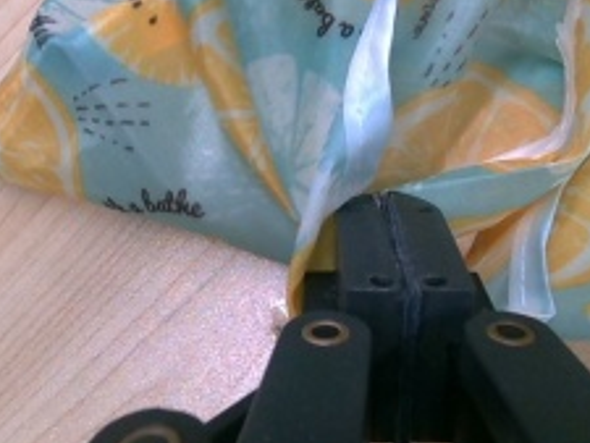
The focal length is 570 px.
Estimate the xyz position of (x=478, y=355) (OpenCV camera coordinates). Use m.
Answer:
(0.022, 0.016, 0.068)

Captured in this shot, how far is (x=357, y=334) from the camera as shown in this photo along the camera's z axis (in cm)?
7.2

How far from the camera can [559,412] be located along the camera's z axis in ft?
0.187

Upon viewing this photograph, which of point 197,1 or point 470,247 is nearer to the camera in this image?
point 470,247

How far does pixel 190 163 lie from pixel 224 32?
37mm

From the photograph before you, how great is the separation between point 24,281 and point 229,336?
0.175 feet

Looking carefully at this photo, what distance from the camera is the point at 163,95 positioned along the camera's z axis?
0.426 feet

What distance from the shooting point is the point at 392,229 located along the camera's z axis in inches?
3.70

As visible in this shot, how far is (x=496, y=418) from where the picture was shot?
0.204 ft

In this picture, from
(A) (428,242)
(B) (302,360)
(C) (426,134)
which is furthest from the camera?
(C) (426,134)

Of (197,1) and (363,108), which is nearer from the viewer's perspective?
(363,108)

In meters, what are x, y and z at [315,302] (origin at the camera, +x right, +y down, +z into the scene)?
(0.003, 0.013, 0.090)

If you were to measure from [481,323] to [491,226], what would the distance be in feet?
0.110

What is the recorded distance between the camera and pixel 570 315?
95 millimetres

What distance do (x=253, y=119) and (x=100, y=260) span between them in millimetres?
54

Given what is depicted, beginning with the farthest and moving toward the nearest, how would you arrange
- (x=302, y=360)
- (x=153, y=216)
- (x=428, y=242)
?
(x=153, y=216), (x=428, y=242), (x=302, y=360)

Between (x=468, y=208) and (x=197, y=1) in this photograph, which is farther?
(x=197, y=1)

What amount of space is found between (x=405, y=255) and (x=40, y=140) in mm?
84

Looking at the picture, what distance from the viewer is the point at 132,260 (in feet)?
0.441

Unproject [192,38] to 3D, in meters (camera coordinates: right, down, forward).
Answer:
(-0.023, -0.042, 0.129)

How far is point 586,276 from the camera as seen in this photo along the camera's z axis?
94 millimetres

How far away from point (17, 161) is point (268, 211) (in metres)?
0.063

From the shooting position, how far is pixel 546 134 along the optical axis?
10.3 cm
